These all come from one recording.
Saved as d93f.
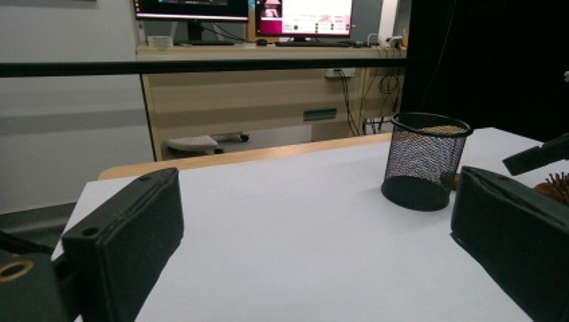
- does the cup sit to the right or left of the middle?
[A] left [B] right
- B
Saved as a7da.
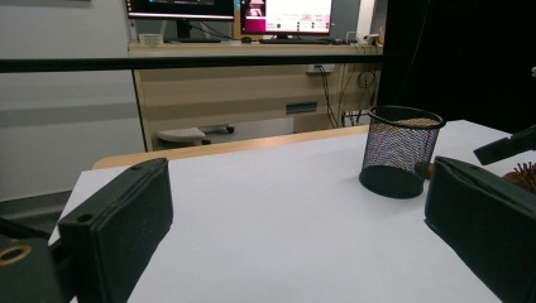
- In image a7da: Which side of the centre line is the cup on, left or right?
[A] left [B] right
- B
